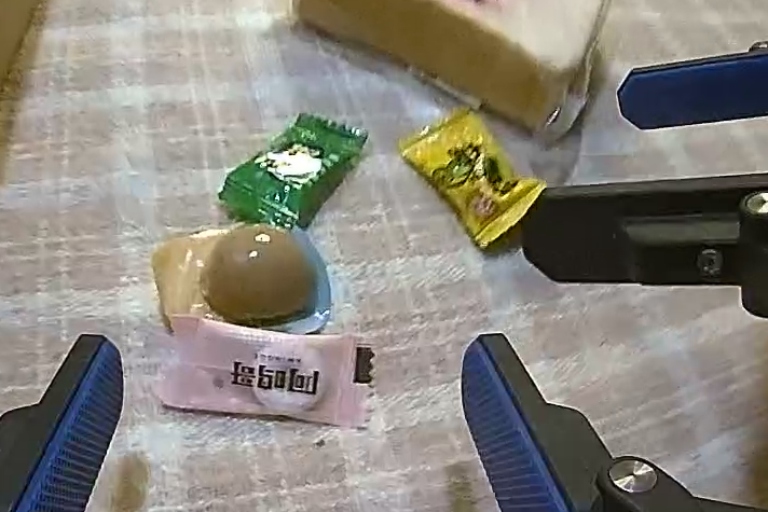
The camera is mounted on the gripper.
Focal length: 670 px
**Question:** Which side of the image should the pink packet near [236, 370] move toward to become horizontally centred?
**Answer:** Right

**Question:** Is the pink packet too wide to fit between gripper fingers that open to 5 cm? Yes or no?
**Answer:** No

